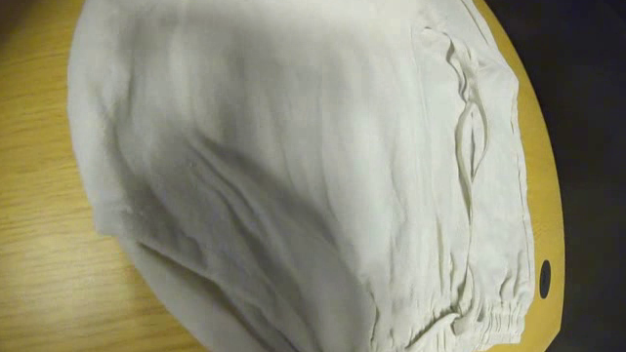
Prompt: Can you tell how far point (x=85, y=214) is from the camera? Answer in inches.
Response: 3.2 in.

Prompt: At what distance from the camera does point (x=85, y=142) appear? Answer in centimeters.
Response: 8.2 cm.

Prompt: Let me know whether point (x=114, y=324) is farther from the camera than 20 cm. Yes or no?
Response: No.

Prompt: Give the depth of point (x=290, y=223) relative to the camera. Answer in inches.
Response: 4.5 in.

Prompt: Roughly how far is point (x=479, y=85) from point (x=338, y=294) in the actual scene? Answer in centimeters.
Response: 22.2 cm.

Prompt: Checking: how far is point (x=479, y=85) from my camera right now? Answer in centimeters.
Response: 22.7 cm.

